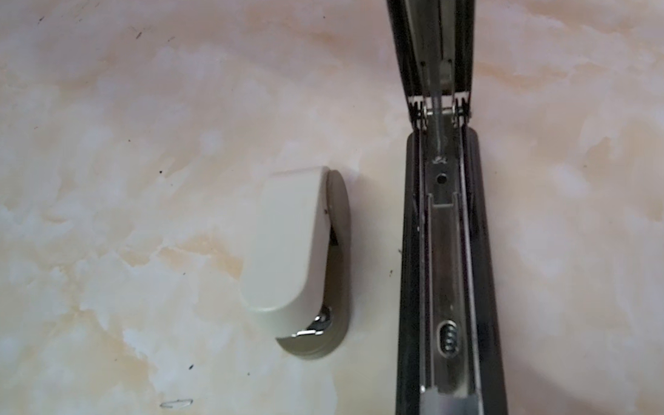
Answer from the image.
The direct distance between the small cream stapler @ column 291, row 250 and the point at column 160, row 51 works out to 0.20 m.
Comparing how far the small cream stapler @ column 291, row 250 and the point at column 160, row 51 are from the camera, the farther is the point at column 160, row 51.
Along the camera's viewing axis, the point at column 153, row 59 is 0.28 m out.
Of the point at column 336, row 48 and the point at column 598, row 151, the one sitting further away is the point at column 336, row 48.
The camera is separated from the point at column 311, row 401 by 0.15 m.
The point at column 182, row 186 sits 0.22 m from the camera.
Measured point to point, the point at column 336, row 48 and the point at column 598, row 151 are 0.15 m apart.
